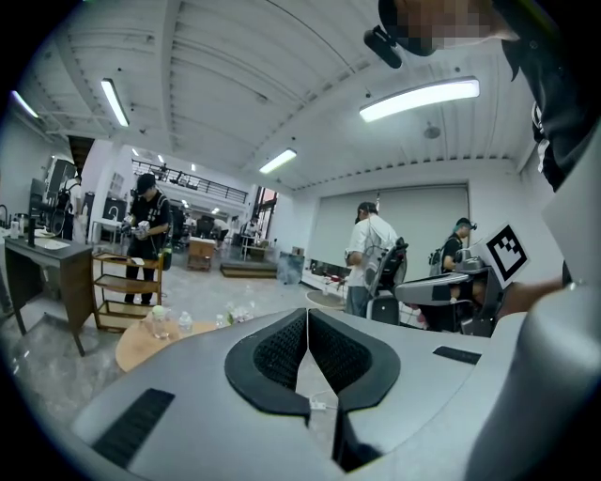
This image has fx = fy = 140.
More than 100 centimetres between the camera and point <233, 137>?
yes
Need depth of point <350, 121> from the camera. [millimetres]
roughly 1545 millimetres
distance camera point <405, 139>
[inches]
roughly 60.9 inches
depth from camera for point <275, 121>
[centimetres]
roughly 179.0 centimetres
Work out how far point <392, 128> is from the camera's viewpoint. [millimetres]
roughly 1439 millimetres
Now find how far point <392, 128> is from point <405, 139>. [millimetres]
roughly 304 millimetres
